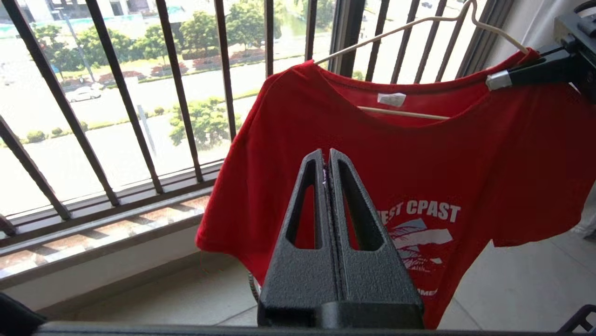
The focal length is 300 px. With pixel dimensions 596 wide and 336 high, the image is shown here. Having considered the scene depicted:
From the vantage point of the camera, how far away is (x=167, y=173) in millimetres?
858

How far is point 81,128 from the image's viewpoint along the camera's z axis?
0.681 m

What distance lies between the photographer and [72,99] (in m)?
0.636

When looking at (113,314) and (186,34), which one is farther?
(113,314)

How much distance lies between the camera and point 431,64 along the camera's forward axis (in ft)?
3.934

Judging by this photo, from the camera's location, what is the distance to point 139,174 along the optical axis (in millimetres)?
816

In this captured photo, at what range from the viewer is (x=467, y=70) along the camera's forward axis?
4.230ft

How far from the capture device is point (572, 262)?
1.081 meters

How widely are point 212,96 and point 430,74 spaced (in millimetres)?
882

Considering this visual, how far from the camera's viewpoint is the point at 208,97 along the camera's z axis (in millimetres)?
779

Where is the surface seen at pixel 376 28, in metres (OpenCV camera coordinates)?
(0.229, -0.447, 0.958)

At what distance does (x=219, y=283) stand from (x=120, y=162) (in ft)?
1.869

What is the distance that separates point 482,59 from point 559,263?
32.40 inches

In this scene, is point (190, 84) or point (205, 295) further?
point (205, 295)

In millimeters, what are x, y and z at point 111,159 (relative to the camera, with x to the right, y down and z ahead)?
(-470, -30, 748)

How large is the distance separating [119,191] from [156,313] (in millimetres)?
471

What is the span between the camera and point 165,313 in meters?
1.026

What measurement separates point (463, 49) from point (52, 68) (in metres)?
1.334

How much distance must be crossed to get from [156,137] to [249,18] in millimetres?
372

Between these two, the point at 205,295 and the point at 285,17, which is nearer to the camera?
the point at 285,17

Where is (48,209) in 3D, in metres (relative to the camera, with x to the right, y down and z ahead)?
(-0.653, 0.097, 0.778)
